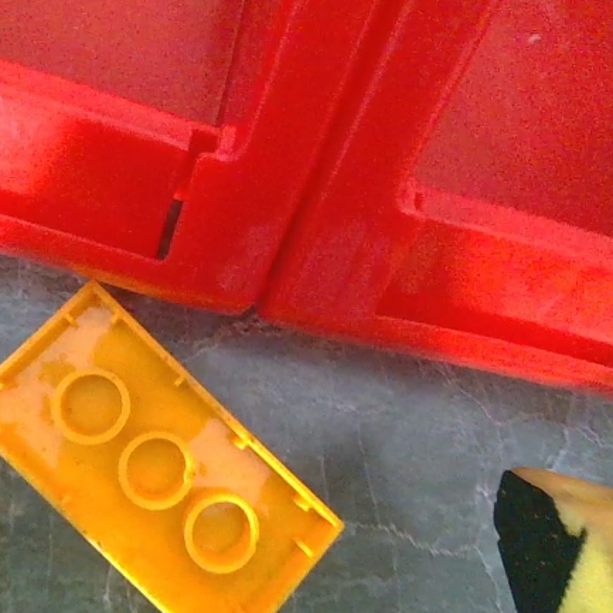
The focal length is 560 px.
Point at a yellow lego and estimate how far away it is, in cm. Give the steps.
Pixel: (92, 412)
Endpoints: (24, 346), (285, 597)
Size in pixels = sqrt((285 - 24)^2 + (597 - 346)^2) = 362 px
Physical size ≈ 6.3 cm
Distance from the camera = focal length * physical size / size in pixels = 560 * 6.3 / 362 = 9.7 cm
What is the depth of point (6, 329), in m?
0.11
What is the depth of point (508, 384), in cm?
12.6
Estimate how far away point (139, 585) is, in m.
0.09
